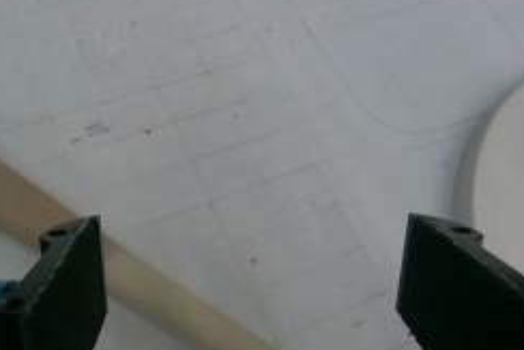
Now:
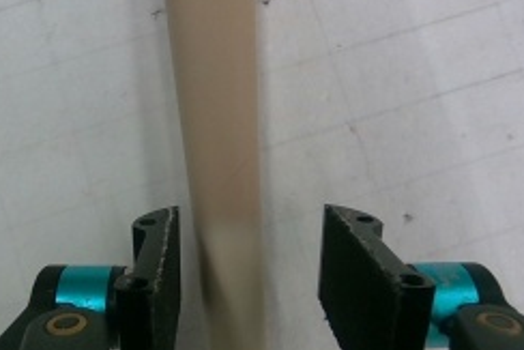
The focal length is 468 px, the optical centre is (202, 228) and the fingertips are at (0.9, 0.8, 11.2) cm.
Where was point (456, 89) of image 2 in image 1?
[275, 177]
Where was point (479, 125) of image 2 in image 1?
[292, 199]
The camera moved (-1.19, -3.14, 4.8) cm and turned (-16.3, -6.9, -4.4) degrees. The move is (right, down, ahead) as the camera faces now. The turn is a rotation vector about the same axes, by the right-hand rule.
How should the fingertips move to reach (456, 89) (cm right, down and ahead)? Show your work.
In image 1: (275, 177)
Lens distortion: small
With the camera's turn undone = (275, 177) rotated by (16.3, 6.9, 4.4) degrees = (352, 39)
Parallax in x = 352 - 456 = -104 px
Pixels from centre = 352 - 202 = 150 px
Depth = (focal length * move right - pixels from centre * move ahead) / parallax = (468 * (-1.19) - 150 * 4.8) / (-104) = (-556.92 - 720) / (-104) = -1276.92 / (-104) = 12.3 cm
Right of the camera = (x - centre x) * depth / focal length = (456 - 202) * 12.3 / 468 = 6.7 cm
Down from the camera = (y - centre y) * depth / focal length = (89 - 228) * 12.3 / 468 = -3.7 cm
From the fingertips = (right, down, depth) - fingertips = (6.7, -3.7, 12.3) - (0.9, 0.8, 11.2) = (5.8, -4.5, 1.1) cm
Is that point where the fingertips would close? no
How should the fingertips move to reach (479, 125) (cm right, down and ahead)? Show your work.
In image 1: (292, 199)
Lens distortion: small
With the camera's turn undone = (292, 199) rotated by (16.3, 6.9, 4.4) degrees = (367, 66)
Parallax in x = 367 - 479 = -112 px
Pixels from centre = 367 - 202 = 165 px
Depth = (focal length * move right - pixels from centre * move ahead) / parallax = (468 * (-1.19) - 165 * 4.8) / (-112) = (-556.92 - 792) / (-112) = -1348.92 / (-112) = 12.0 cm
Right of the camera = (x - centre x) * depth / focal length = (479 - 202) * 12.0 / 468 = 7.1 cm
Down from the camera = (y - centre y) * depth / focal length = (125 - 228) * 12.0 / 468 = -2.6 cm
From the fingertips = (right, down, depth) - fingertips = (7.1, -2.6, 12.0) - (0.9, 0.8, 11.2) = (6.2, -3.4, 0.8) cm
Is that point where the fingertips would close? no
